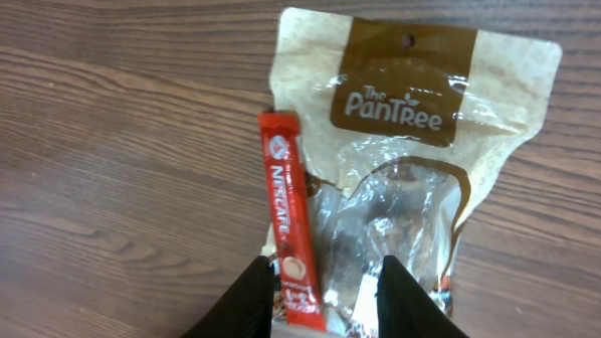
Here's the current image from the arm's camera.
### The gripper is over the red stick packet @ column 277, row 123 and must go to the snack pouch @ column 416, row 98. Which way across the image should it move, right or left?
right

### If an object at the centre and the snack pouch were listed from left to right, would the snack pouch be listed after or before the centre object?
after

